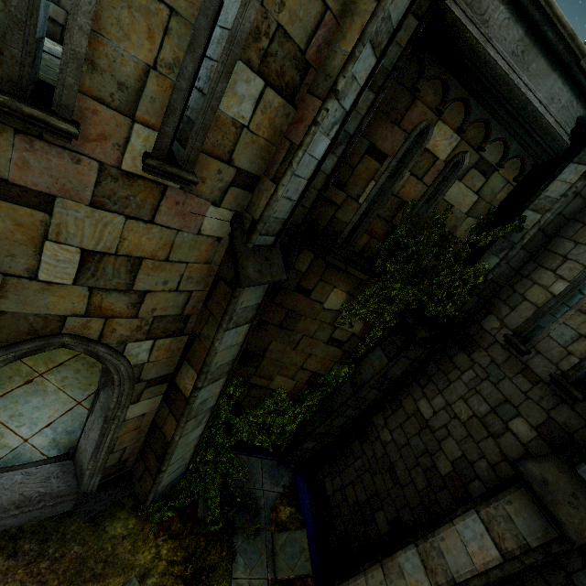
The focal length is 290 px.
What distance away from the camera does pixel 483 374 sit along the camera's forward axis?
5473 mm

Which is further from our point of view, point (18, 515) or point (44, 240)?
point (18, 515)

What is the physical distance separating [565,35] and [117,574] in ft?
36.5

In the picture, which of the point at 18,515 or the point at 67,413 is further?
the point at 67,413

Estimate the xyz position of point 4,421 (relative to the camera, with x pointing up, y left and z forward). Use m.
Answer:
(-2.52, 5.66, 5.74)

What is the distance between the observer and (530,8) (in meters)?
4.17

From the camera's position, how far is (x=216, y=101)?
2719 mm

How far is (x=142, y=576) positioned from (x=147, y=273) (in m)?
5.45

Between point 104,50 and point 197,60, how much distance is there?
684 mm

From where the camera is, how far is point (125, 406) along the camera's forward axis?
14.7 feet

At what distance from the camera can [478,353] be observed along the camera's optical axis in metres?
5.71

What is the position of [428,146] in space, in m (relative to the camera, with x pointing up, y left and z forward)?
(2.57, -2.39, 5.16)

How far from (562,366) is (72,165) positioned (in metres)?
6.80

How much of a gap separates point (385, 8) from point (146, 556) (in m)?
8.67

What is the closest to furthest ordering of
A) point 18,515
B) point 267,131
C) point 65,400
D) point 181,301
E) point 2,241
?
point 2,241 < point 267,131 < point 181,301 < point 18,515 < point 65,400

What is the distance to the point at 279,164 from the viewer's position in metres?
3.55

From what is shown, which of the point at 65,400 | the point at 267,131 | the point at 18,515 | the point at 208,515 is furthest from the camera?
the point at 65,400

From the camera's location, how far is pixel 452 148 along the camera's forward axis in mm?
5238

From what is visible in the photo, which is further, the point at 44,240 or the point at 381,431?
the point at 381,431

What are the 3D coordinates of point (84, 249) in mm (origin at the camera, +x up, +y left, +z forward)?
(437, 2095, 2947)

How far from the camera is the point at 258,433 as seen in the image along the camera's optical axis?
7969 millimetres

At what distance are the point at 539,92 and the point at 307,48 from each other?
4.45 m

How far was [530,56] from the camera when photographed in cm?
456
